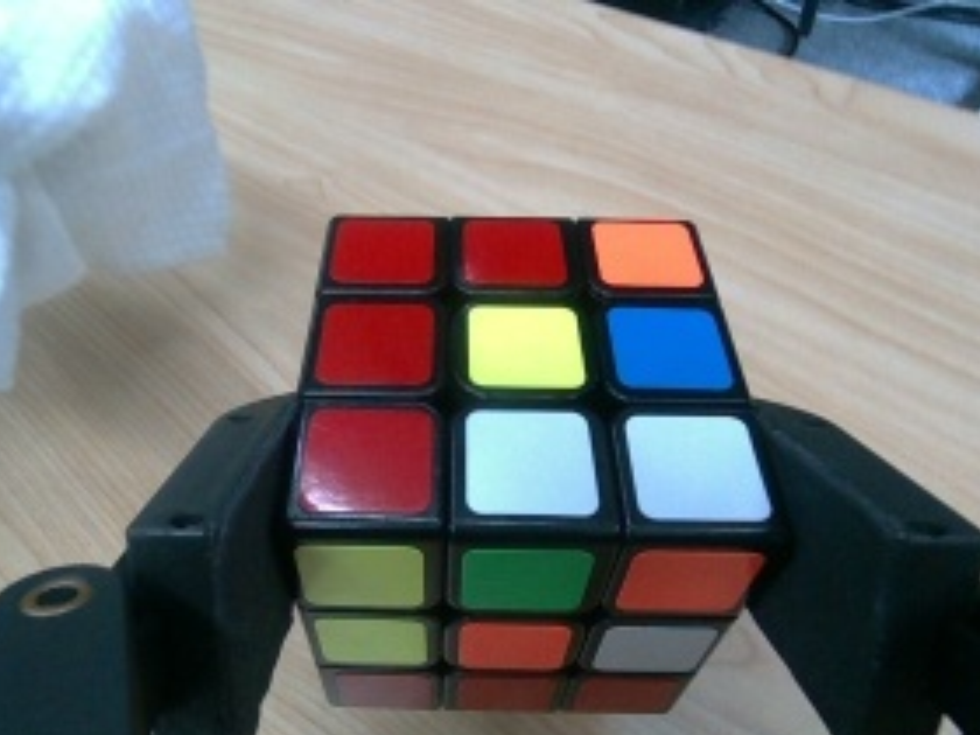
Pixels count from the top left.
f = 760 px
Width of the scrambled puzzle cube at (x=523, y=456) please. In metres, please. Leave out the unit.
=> 0.047
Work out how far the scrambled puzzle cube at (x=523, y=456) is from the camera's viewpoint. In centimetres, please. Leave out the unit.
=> 7.7
